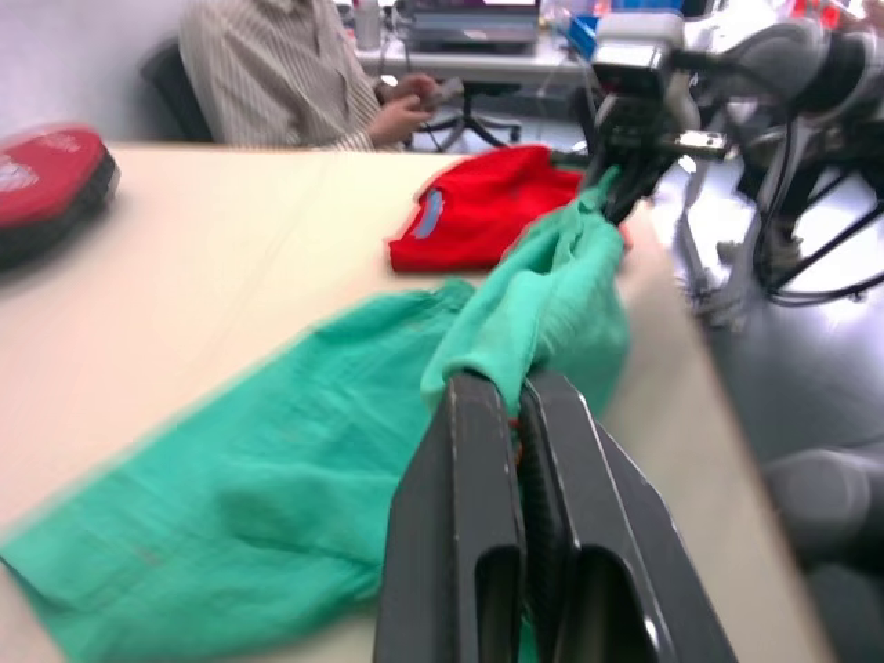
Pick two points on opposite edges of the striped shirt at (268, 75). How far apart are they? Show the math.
Physical span ≈ 32.4 cm
Opposite edges: (188, 75), (366, 75)
Span in the image = 366 − 188 = 178 px
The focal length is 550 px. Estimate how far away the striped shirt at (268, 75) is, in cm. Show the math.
Depth = focal length × physical span ÷ span in the image = 550 × 32.4 ÷ 178 = 100.1 cm
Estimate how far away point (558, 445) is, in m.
0.07
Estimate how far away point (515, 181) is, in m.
0.61
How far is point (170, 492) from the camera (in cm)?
30.9
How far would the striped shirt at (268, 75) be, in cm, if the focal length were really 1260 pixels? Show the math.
Depth = focal length × physical span ÷ span in the image = 1260 × 32.4 ÷ 178 = 229.3 cm
